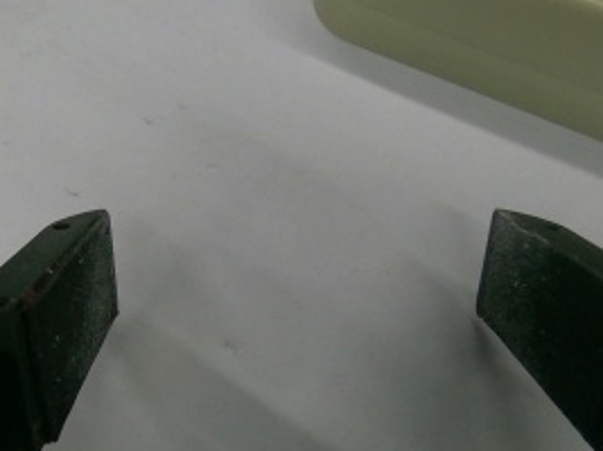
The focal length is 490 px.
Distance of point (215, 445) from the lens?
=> 9.4 cm.
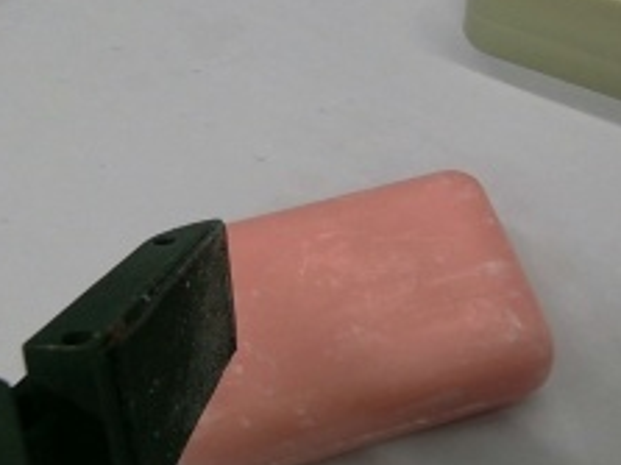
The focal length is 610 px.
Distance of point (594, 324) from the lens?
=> 13.7 cm.
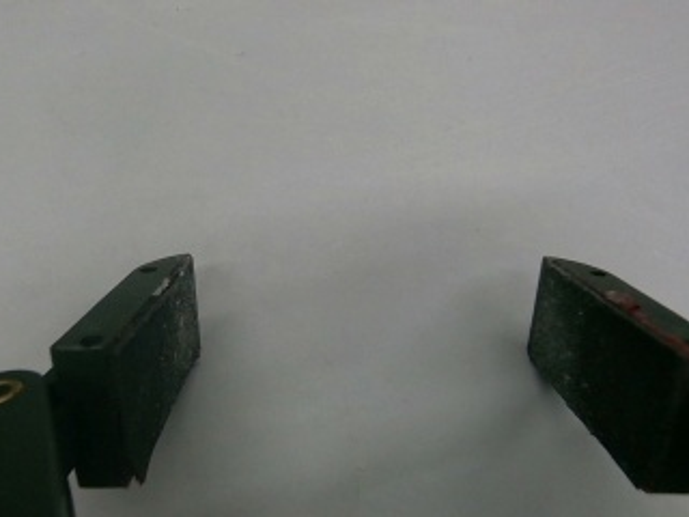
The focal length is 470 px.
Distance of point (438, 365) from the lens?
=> 11.2 cm.
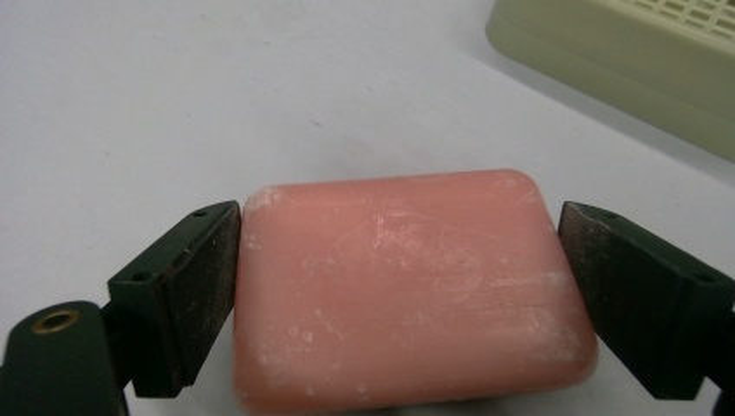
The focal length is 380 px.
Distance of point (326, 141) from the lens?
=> 13.7 cm.
